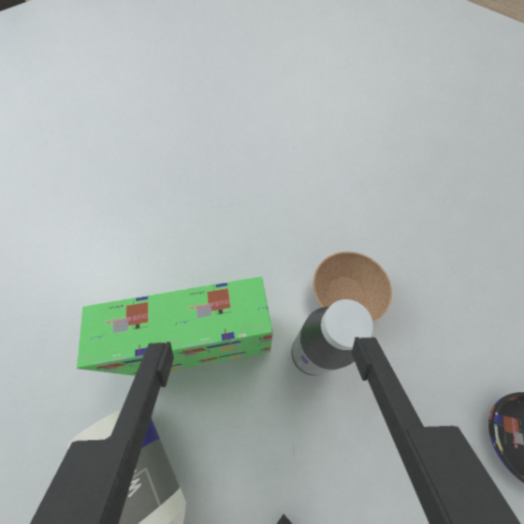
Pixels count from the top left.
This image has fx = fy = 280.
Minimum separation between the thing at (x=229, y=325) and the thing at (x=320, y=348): 2.3 centimetres
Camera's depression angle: 65 deg
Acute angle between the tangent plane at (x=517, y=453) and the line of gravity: 90 deg
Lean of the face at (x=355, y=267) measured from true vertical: 36 deg
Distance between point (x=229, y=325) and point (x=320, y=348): 6.9 centimetres
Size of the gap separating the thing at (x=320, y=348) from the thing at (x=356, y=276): 1.2 centimetres
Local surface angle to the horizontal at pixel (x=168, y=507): 59 deg
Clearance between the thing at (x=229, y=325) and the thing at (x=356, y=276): 5.7 centimetres
